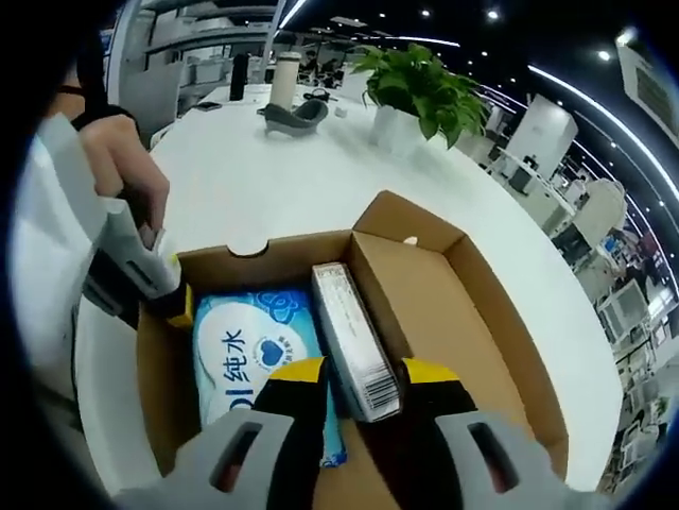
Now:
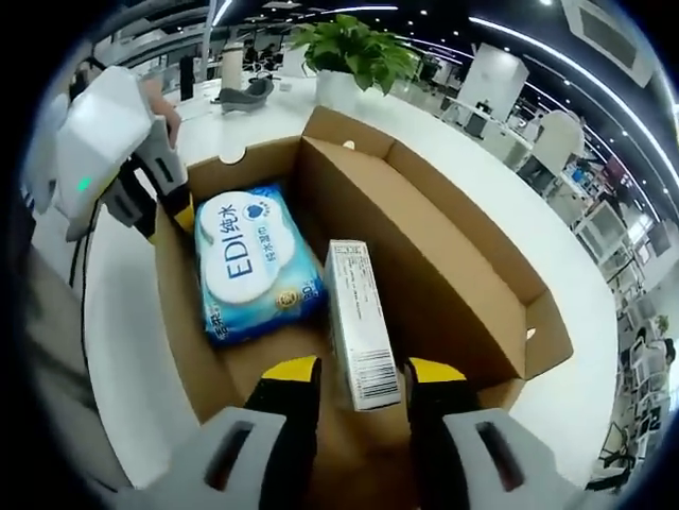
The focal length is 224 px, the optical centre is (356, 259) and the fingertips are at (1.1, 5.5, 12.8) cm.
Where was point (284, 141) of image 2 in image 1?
[327, 237]
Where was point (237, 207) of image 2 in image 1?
[247, 338]
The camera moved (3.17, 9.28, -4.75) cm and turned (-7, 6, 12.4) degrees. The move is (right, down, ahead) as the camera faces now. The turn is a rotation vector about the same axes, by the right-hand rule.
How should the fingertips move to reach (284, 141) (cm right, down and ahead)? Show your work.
In image 1: (327, 237)
Lens distortion: too large to triangulate
Depth ≈ 19.8 cm
Right of the camera ≈ -7.3 cm
Down from the camera ≈ -12.0 cm
From the fingertips = (right, down, depth) − fingertips = (-7.3, -12.0, 19.8) − (1.1, 5.5, 12.8) = (-8.4, -17.5, 7.0) cm
If I closed now, would that point be between the fingertips? no
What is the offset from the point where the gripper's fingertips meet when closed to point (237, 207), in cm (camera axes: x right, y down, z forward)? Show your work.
In image 1: (247, 338)
Lens distortion: too large to triangulate
Depth ≈ 16.8 cm
Right of the camera ≈ -10.2 cm
Down from the camera ≈ -4.4 cm
From the fingertips = (right, down, depth) − fingertips = (-10.2, -4.4, 16.8) − (1.1, 5.5, 12.8) = (-11.3, -9.9, 4.0) cm
If I closed now, would that point be between the fingertips? no
